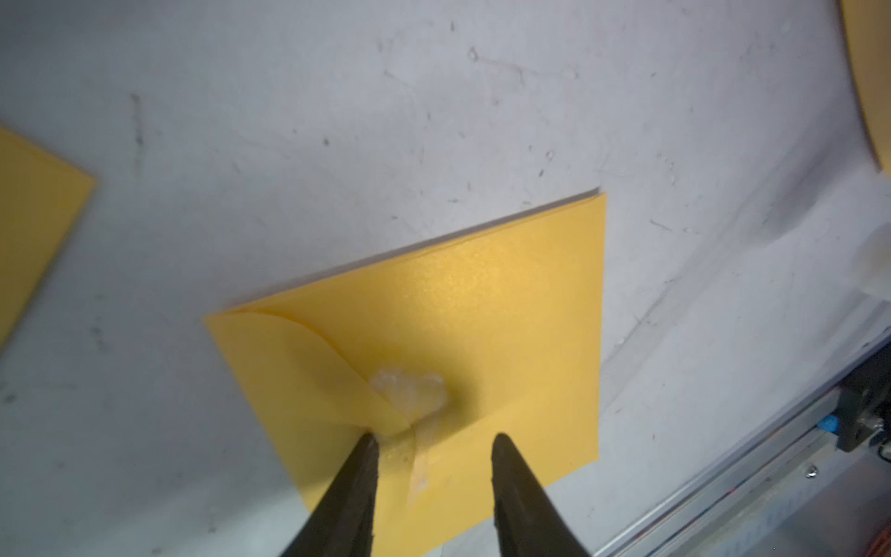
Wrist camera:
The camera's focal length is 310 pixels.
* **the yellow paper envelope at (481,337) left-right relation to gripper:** right
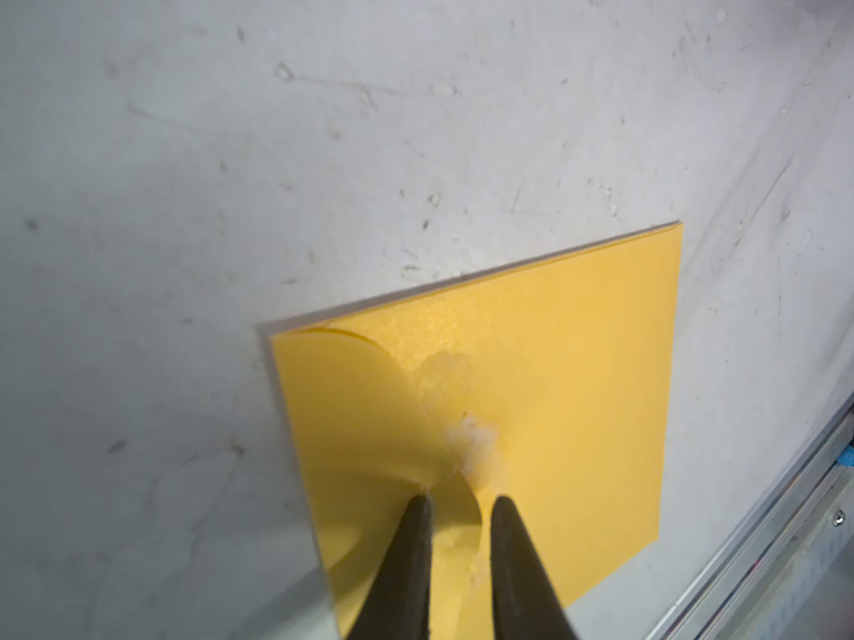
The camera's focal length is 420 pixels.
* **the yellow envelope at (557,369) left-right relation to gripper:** right
